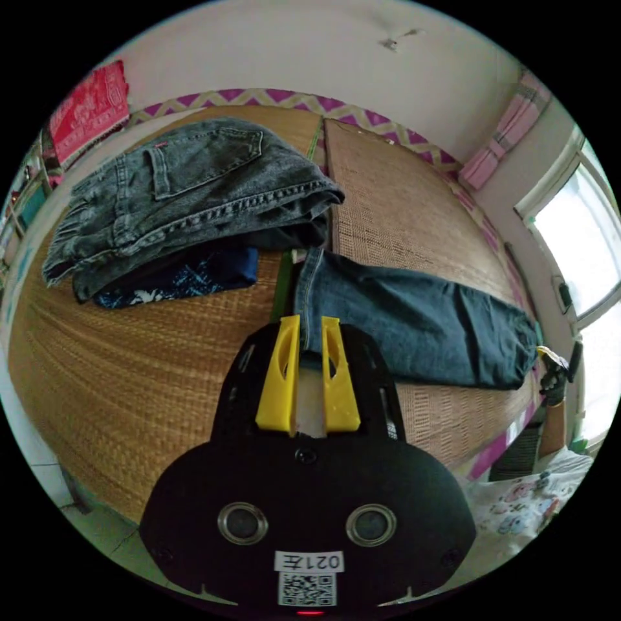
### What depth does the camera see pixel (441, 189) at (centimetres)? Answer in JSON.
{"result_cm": 79.6}

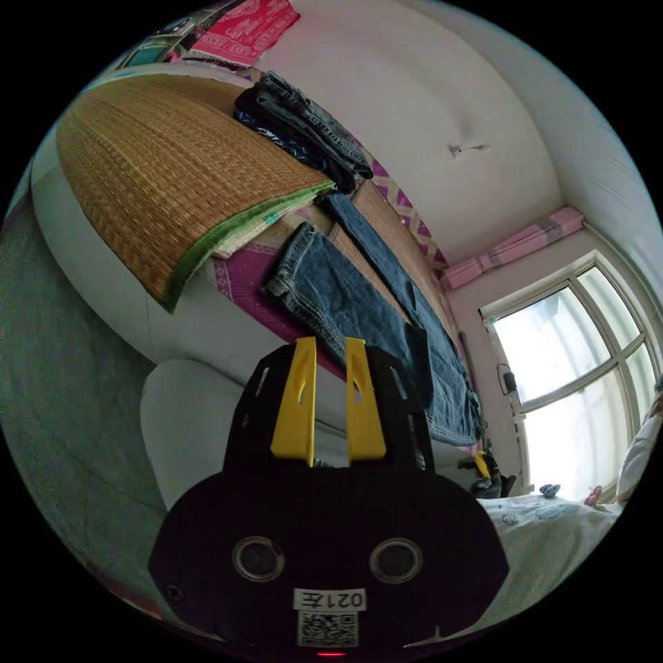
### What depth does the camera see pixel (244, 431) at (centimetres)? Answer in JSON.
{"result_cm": 6.5}

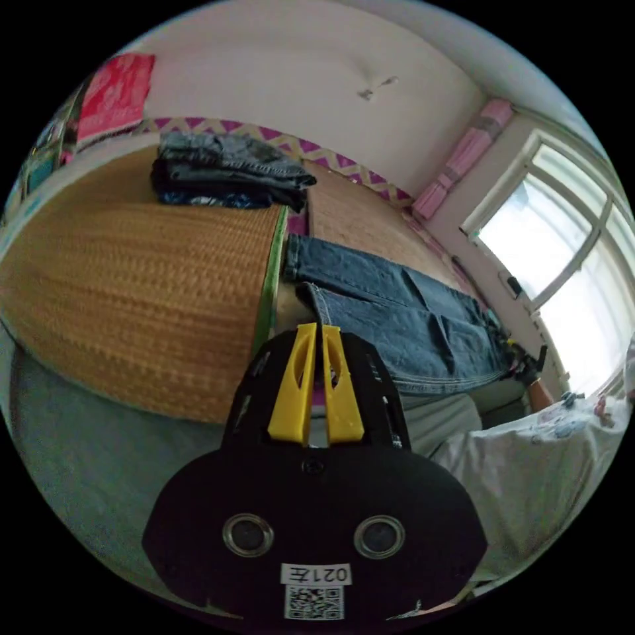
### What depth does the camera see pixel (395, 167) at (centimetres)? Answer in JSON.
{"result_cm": 163.3}

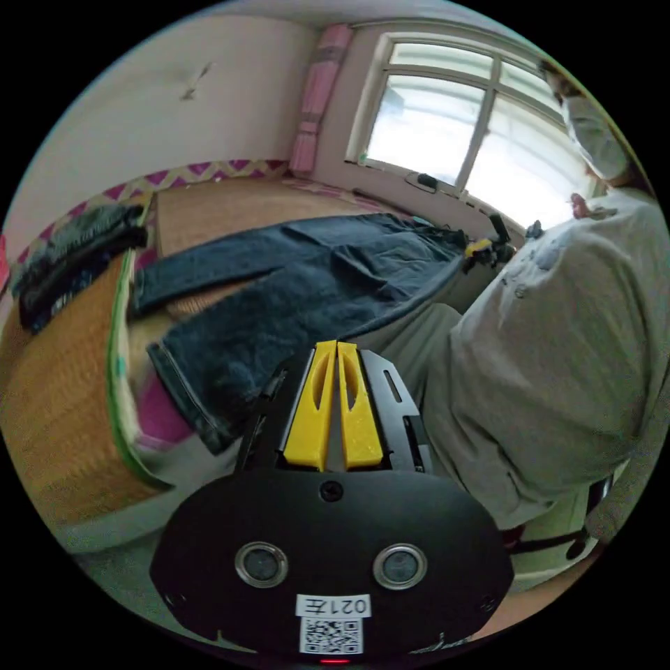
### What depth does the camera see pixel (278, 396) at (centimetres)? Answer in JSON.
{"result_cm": 8.2}

